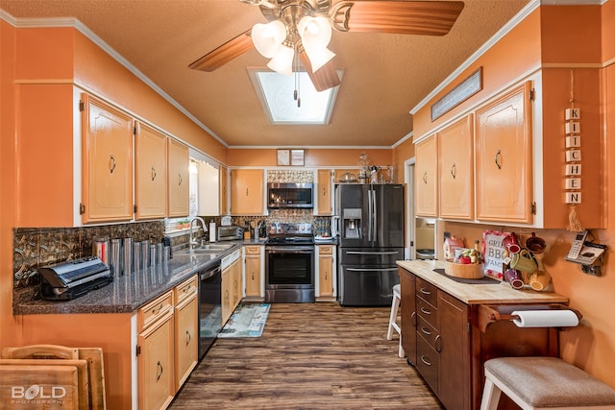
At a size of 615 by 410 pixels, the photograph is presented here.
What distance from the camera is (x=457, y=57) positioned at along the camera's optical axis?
198 cm

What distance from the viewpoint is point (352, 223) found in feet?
13.3

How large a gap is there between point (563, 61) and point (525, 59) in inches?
6.9

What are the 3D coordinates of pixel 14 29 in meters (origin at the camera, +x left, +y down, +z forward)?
(1.71, -1.03, 1.59)

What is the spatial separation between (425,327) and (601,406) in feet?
3.18

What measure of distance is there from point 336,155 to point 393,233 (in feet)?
5.42

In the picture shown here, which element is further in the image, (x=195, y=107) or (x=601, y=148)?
(x=195, y=107)

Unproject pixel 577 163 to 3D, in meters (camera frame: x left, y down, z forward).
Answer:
(-1.42, -0.22, 1.43)

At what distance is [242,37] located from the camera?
1.28 m

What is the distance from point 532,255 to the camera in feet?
5.59

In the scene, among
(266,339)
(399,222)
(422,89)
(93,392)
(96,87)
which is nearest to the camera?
(93,392)

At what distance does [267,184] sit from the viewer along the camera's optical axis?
4.62 metres

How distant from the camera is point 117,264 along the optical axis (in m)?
2.05

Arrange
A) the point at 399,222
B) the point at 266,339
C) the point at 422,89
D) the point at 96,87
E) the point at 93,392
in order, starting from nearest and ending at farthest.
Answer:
the point at 93,392 < the point at 96,87 < the point at 422,89 < the point at 266,339 < the point at 399,222

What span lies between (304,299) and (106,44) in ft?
12.1

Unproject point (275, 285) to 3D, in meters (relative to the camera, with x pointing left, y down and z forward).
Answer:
(0.49, 1.24, 4.16)

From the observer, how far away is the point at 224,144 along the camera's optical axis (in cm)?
448

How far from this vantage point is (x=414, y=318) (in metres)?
2.27

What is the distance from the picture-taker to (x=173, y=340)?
201 centimetres

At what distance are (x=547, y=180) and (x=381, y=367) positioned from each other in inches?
79.1

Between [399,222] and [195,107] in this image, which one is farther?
[399,222]

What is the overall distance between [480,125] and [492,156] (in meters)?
0.27
